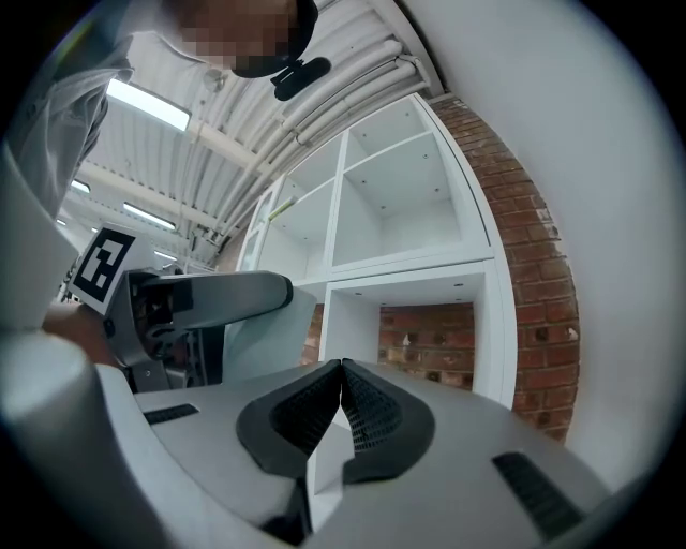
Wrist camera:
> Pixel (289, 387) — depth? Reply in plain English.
Maybe 65 millimetres.
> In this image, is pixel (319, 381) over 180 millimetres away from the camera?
No.
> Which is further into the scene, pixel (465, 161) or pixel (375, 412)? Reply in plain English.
It's pixel (465, 161).
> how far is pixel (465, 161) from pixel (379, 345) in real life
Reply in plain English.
Approximately 552 millimetres.
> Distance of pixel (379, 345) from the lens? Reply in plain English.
Roughly 529 millimetres.
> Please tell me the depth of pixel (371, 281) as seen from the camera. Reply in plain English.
Approximately 251 millimetres.
